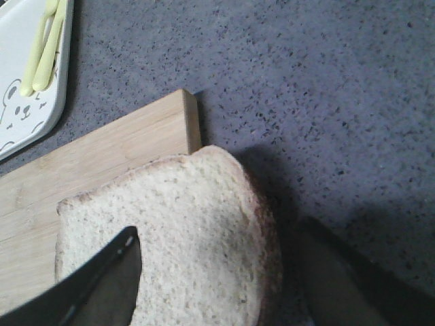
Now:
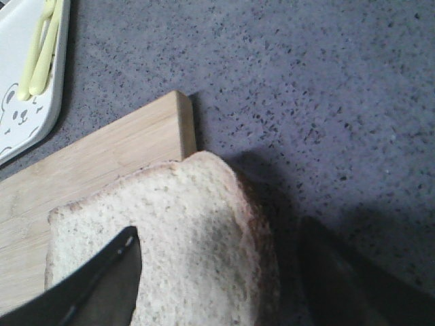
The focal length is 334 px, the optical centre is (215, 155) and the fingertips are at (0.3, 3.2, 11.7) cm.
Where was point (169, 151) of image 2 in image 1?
[176, 146]
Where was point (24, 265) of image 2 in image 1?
[30, 255]
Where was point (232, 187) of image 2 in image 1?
[239, 178]
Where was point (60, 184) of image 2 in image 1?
[67, 177]
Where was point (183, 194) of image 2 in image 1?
[192, 185]
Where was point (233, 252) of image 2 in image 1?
[240, 238]
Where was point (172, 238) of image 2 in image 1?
[181, 225]
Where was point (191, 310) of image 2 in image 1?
[200, 291]
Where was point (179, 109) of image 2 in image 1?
[185, 106]
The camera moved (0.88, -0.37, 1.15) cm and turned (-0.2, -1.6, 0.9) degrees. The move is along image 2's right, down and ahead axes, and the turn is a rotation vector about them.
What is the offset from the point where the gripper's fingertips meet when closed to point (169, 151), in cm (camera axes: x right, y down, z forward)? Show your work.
In image 1: (176, 146)
Lens distortion: small
With the camera's turn undone = (176, 146) rotated by (0.2, 1.6, -0.9) degrees = (185, 145)
Shift in x = 185 - 169 = 16 px
Pixels from centre = 185 - 215 = -30 px
Depth = (focal length × move right - pixels from centre × move ahead) / shift = (334 × 0.88 - (-30) × 1.15) / 16 = (293.92 - (-34.5)) / 16 = 328.42 / 16 = 20.5 cm
Right of the camera = (x - centre x) × depth / focal length = (169 - 215) × 20.5 / 334 = -2.8 cm
Down from the camera = (y - centre y) × depth / focal length = (151 - 155) × 20.5 / 334 = -0.2 cm
From the fingertips = (right, down, depth) - fingertips = (-2.8, -0.2, 20.5) - (0.3, 3.2, 11.7) = (-3.1, -3.4, 8.8) cm
Between the fingers? no
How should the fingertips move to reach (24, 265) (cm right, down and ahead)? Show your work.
In image 1: (30, 255)
Lens distortion: small
With the camera's turn undone = (30, 255) rotated by (0.2, 1.6, -0.9) degrees = (44, 255)
Shift in x = 44 - 24 = 20 px
Pixels from centre = 44 - 215 = -171 px
Depth = (focal length × move right - pixels from centre × move ahead) / shift = (334 × 0.88 - (-171) × 1.15) / 20 = (293.92 - (-196.65)) / 20 = 490.57 / 20 = 24.5 cm
Right of the camera ≈ -13.8 cm
Down from the camera ≈ 8.1 cm
From the fingertips = (right, down, depth) - fingertips = (-13.8, 8.1, 24.5) - (0.3, 3.2, 11.7) = (-14.1, 4.9, 12.8) cm
Between the fingers? no
